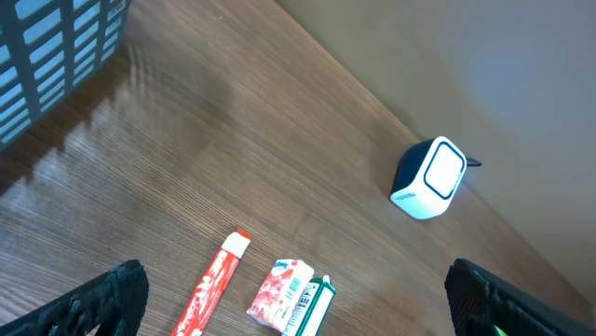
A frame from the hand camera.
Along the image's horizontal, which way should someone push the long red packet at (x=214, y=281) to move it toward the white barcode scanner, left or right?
Right.
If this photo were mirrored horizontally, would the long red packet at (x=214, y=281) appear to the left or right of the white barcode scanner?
Right.
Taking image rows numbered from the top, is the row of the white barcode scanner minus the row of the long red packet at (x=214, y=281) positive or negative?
Negative.
